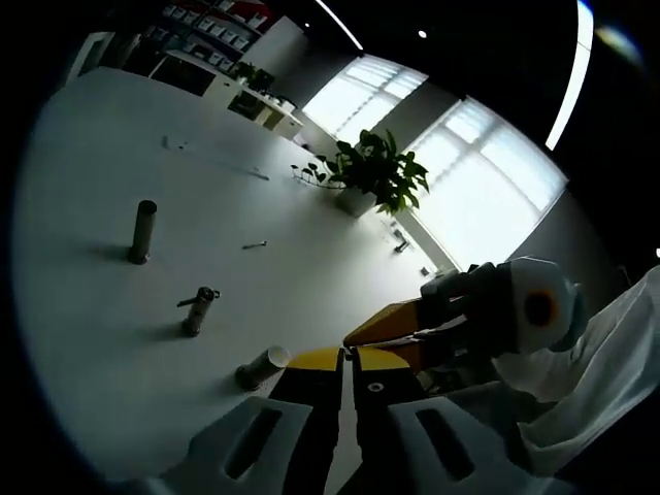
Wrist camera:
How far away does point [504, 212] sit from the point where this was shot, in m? 1.939 m
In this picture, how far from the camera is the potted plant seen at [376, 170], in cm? 78.3 cm
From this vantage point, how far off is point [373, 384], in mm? 72 mm
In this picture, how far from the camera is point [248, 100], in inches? 122.0 in
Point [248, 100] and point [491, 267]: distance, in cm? 454.4 cm
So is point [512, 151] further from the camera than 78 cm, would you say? yes
